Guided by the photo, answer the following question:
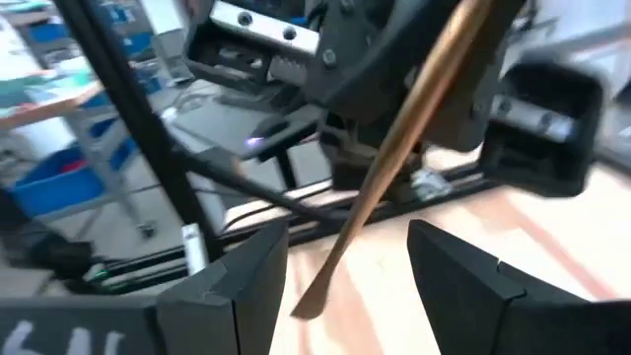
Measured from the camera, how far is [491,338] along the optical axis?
64mm

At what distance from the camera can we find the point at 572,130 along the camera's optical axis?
14.7 cm

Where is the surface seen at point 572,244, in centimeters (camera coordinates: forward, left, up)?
(47.1, -37.7, -9.7)

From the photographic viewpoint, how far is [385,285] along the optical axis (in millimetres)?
484

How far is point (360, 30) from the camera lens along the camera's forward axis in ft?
0.423

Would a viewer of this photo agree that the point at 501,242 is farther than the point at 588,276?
Yes

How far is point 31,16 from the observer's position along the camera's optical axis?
3118 millimetres

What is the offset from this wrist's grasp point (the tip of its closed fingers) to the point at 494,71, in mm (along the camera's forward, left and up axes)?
(20, -61, 62)

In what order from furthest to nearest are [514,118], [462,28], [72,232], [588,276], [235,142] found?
[72,232] → [235,142] → [588,276] → [514,118] → [462,28]

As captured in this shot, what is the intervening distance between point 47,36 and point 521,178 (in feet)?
14.156

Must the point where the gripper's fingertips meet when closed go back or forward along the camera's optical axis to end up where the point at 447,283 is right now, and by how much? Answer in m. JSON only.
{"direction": "back", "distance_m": 0.029}

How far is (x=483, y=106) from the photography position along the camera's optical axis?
127mm

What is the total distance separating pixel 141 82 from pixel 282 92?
0.357m

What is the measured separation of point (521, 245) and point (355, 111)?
1.602 ft

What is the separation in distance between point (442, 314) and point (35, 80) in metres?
2.425

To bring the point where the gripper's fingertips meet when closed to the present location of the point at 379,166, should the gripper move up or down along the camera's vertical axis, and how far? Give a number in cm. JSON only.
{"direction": "up", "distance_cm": 2.3}

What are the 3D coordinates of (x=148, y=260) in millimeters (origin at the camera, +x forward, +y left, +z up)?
(613, 331, -158)

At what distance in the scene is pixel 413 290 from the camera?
0.465 meters

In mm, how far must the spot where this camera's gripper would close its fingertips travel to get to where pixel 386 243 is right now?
470

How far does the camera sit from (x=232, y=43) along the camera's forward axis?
0.491 ft

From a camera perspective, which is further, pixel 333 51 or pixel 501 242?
pixel 501 242

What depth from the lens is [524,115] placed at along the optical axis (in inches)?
5.76

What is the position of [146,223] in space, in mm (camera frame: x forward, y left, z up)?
(2207, 1205, -308)

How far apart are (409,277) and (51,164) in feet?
8.210

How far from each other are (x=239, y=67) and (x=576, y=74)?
0.158m

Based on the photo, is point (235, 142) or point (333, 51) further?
point (235, 142)

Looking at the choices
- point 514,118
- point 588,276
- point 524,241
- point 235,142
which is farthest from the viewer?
point 235,142
